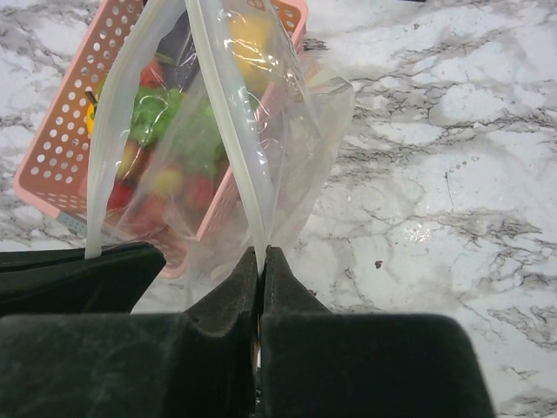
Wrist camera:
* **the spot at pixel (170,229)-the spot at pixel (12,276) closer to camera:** the spot at pixel (12,276)
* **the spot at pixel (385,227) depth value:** 37.5 centimetres
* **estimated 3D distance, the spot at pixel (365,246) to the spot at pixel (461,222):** 10.5 centimetres
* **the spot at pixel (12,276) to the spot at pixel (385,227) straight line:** 32.9 centimetres
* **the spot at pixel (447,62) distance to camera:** 38.2 centimetres
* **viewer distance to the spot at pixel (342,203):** 38.3 centimetres
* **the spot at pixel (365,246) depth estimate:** 37.6 centimetres
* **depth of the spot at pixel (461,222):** 36.5 centimetres
